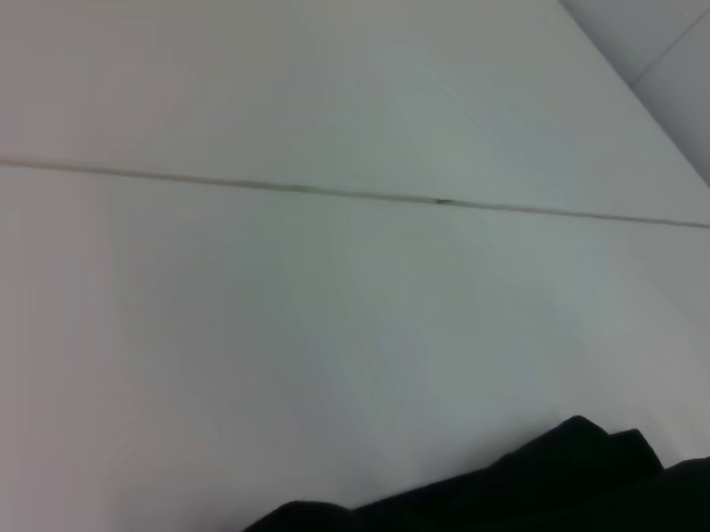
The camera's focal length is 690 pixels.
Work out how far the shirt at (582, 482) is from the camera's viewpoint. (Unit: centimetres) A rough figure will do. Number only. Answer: 31
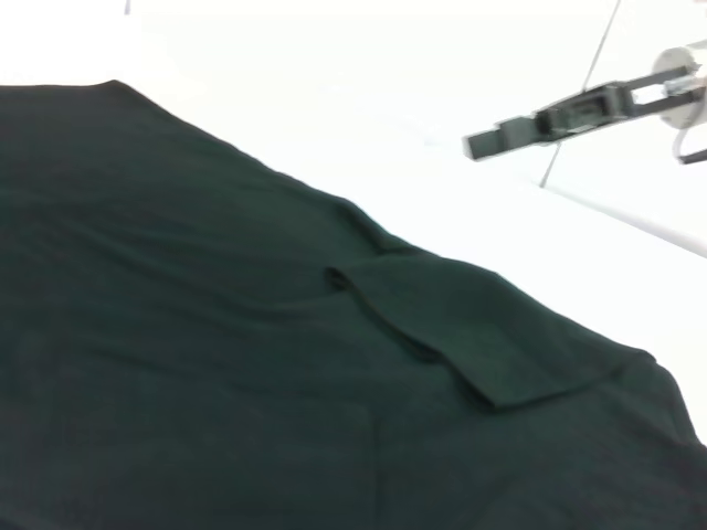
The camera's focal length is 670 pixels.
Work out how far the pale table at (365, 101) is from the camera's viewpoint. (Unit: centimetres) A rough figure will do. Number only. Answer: 102
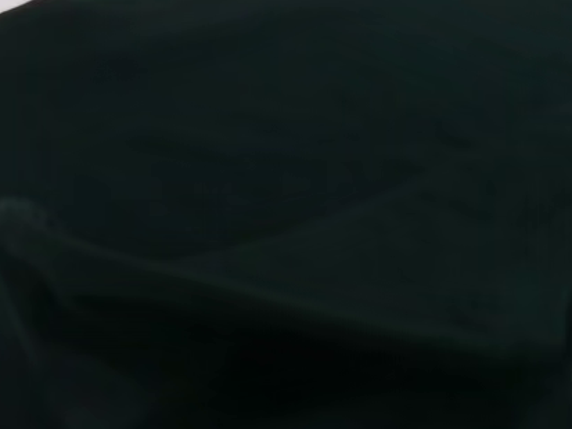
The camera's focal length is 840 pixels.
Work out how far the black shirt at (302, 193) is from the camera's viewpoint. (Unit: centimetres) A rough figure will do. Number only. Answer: 38
